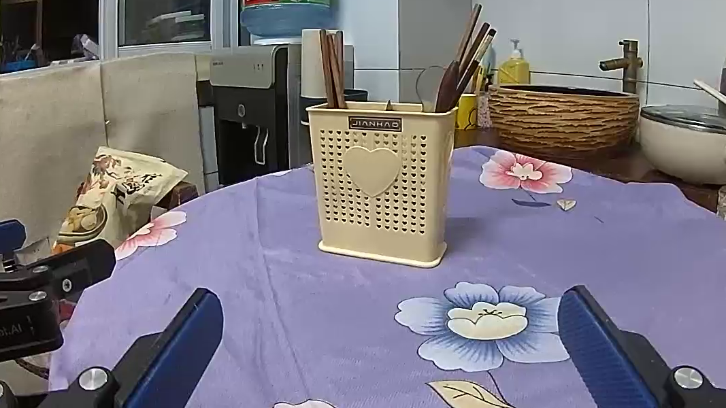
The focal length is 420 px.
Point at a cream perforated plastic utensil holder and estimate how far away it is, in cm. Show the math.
Position in the image: (379, 163)
Opposite edges: (315, 177), (447, 187)
Size in the image = sqrt((447 - 315)**2 + (187 - 177)**2) = 132 px
Physical size ~ 13.3 cm
Depth = focal length * physical size / size in the image = 420 * 13.3 / 132 = 42.3 cm
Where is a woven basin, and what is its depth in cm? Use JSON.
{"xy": [530, 117], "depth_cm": 85.1}
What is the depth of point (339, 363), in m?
0.268
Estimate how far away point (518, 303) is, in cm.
33.5
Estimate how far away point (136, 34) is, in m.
1.004
